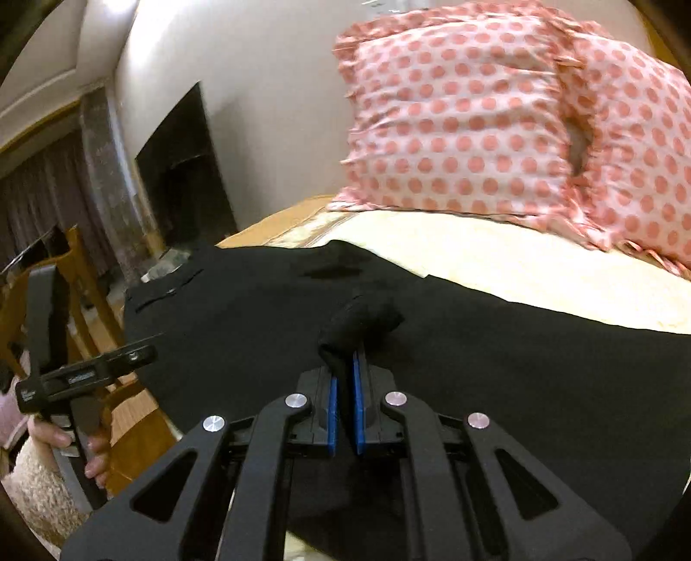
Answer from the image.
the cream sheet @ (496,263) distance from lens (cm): 27
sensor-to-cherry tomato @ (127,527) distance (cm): not in the image
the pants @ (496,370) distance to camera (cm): 15
